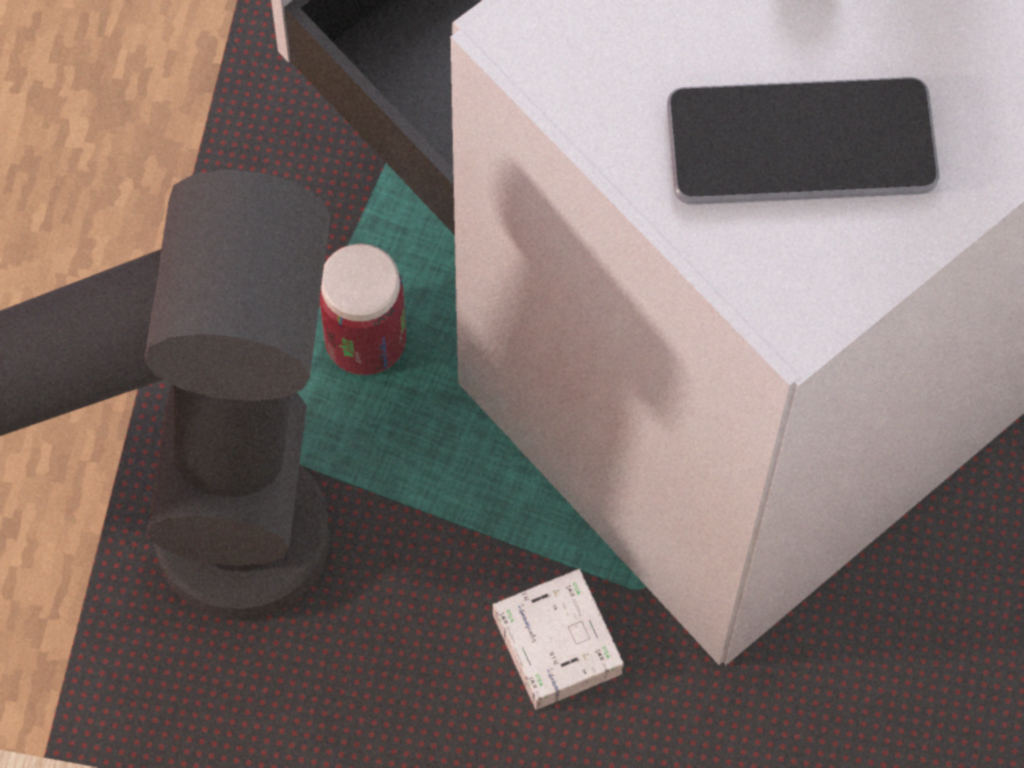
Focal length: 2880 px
### Is pixel 328,261 out past 1 m from the camera?
Yes

### I wonder if the jar near 363,309 is further away from the camera than the phone near 802,140.
Yes

### does pixel 718,637 exceed 0.9 m in distance from the camera
Yes

